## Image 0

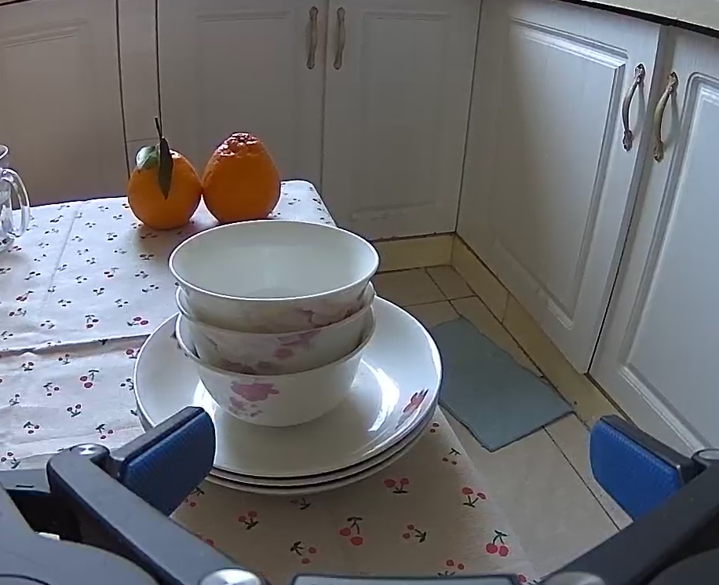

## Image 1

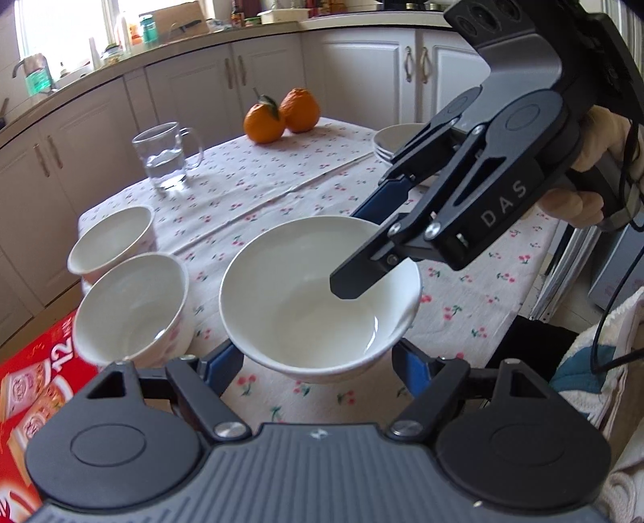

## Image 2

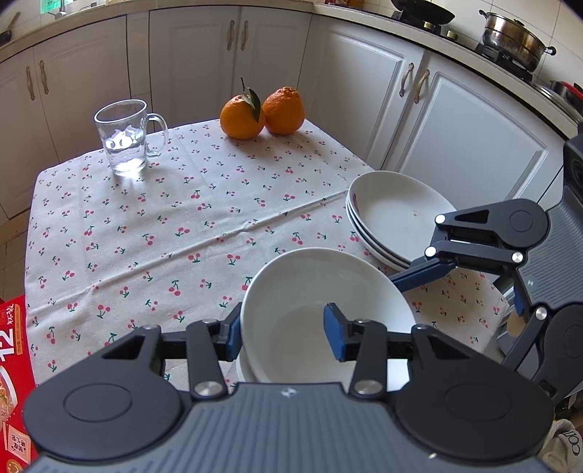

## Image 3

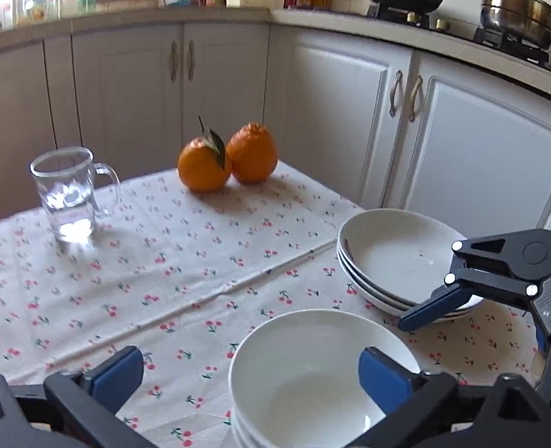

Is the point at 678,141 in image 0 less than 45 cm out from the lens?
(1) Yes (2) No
2

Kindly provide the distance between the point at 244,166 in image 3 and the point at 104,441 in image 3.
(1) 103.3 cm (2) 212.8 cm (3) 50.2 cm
3

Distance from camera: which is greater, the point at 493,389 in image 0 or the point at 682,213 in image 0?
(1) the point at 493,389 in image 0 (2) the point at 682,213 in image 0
1

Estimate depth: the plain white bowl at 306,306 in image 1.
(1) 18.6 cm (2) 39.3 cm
1

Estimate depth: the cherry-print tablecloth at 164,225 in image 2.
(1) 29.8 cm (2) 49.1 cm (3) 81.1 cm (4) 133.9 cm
1

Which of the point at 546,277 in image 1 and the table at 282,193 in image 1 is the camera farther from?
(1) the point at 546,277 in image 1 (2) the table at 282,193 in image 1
1

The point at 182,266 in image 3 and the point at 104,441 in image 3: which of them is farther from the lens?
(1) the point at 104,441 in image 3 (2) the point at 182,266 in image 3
2

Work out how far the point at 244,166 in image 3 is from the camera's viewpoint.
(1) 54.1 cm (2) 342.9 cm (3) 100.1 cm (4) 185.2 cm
1

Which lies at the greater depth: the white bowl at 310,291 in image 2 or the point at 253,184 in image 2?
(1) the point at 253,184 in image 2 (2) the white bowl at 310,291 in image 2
1

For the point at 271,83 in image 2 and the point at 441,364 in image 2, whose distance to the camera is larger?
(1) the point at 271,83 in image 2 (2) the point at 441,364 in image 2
1

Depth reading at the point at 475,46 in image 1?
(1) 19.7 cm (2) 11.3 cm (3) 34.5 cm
2

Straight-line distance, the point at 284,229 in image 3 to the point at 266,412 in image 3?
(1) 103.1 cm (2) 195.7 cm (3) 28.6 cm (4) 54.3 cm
3

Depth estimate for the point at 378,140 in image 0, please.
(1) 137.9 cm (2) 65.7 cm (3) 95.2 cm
1

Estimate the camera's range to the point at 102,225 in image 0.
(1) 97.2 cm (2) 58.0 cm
2

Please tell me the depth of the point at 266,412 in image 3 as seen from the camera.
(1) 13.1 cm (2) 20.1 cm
2

